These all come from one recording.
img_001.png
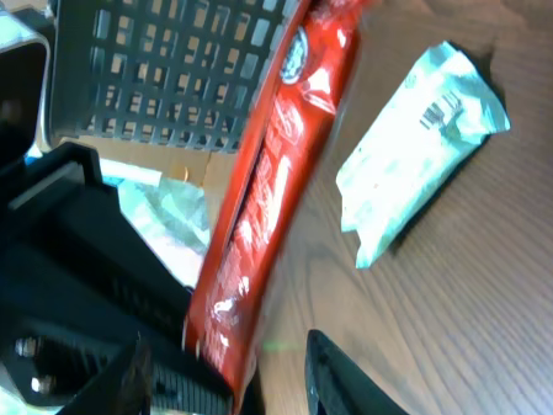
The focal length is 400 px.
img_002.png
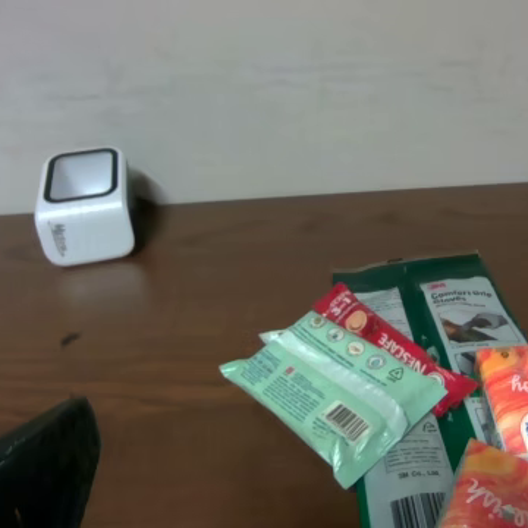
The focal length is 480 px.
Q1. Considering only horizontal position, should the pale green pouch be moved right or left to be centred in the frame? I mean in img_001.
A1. left

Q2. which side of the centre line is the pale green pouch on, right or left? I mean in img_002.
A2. right

